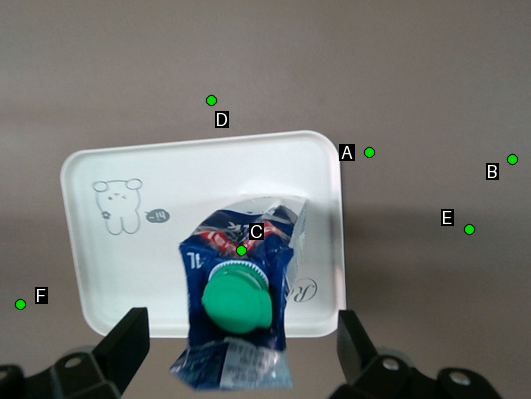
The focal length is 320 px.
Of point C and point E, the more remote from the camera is point E.
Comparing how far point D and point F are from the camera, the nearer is point D.
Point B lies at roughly 12.2 inches from the camera.
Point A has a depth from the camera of 12.9 inches.
